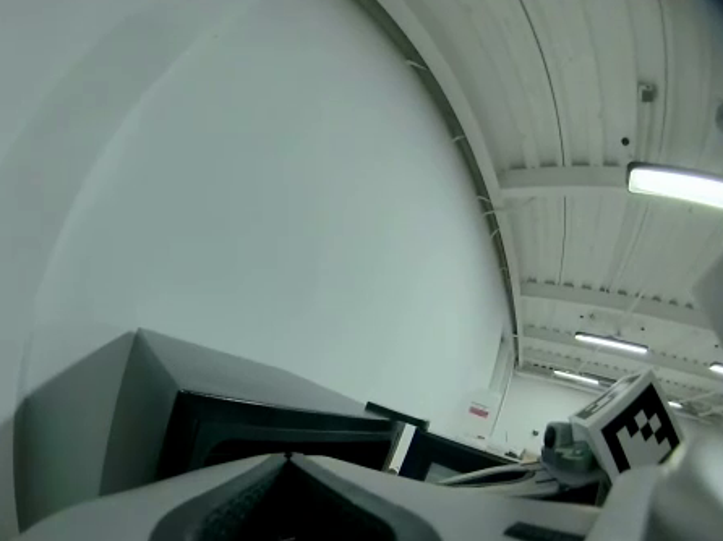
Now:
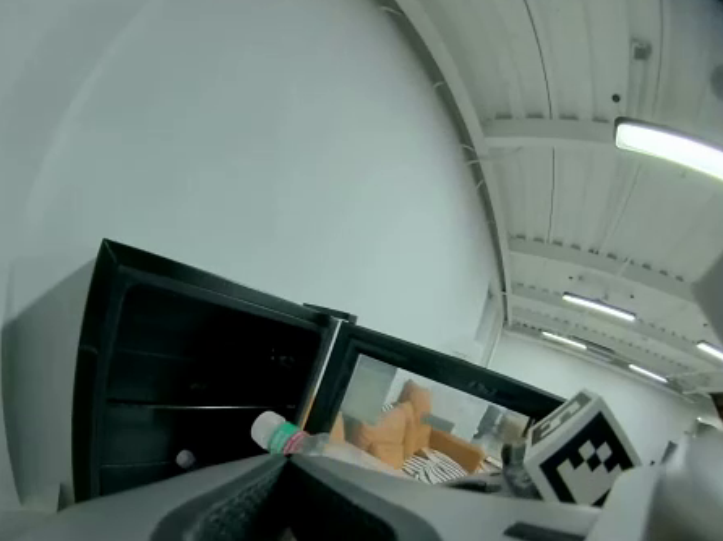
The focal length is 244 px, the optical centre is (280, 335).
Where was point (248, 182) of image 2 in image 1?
[292, 252]
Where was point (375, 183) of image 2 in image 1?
[406, 246]
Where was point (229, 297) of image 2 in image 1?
[320, 433]
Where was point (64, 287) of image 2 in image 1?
[88, 363]
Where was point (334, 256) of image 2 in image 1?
[370, 325]
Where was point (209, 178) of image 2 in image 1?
[254, 248]
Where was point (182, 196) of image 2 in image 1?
[224, 268]
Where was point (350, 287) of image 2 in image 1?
[383, 354]
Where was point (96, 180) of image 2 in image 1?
[128, 245]
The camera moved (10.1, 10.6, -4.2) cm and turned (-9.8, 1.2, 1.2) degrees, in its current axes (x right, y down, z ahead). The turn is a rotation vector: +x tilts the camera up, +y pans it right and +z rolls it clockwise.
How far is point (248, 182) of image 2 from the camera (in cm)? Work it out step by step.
Same point in image 1: (292, 252)
Lens distortion: too large to triangulate
Depth by eye ≈ 60.5 cm
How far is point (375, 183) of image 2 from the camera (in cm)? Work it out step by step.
Same point in image 1: (406, 246)
Lens distortion: too large to triangulate
Depth by eye ≈ 90.0 cm
